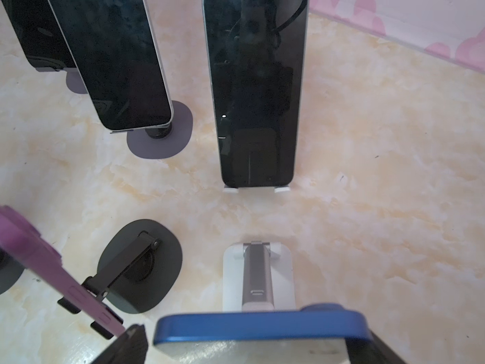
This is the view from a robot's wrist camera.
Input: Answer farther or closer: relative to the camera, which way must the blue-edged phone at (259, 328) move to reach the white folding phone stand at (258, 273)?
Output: farther
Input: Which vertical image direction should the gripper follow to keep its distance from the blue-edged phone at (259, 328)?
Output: down
